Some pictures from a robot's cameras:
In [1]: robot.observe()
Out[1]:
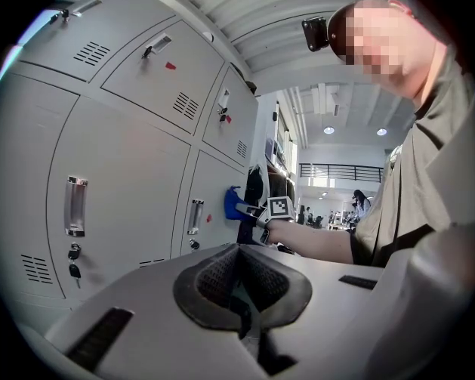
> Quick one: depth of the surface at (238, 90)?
441 mm.
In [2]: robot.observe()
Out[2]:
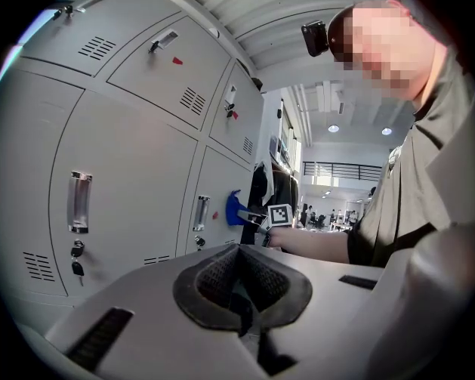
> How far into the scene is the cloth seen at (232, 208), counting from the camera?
426 mm.
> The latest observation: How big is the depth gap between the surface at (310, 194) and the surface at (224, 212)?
4056 mm.
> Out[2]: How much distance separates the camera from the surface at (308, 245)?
294 mm.
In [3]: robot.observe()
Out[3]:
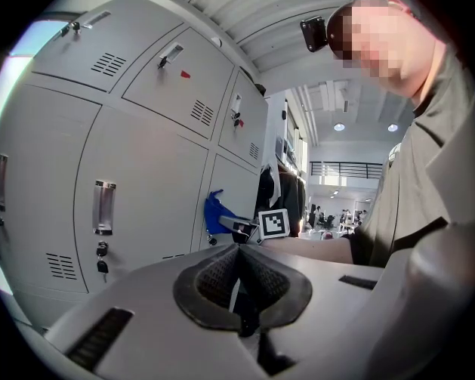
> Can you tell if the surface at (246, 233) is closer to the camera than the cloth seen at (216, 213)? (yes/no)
Yes.
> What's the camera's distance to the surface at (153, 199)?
225 mm.
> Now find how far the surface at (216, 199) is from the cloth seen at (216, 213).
44 mm.
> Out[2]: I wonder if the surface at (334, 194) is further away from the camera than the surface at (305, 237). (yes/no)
Yes.
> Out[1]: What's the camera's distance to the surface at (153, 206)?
228 mm.
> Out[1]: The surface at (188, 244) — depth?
310 mm.
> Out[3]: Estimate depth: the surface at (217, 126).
349 mm.
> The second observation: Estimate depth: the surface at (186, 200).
285 mm.
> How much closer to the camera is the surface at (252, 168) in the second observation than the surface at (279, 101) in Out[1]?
2582 mm.
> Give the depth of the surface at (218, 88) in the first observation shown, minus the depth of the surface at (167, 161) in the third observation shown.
98 mm.
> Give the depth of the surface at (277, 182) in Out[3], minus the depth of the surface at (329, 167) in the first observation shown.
-3048 mm.
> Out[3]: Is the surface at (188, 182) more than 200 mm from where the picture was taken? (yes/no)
Yes.
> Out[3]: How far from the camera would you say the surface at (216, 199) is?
353 mm.
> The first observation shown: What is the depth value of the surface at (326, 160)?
4193 mm.
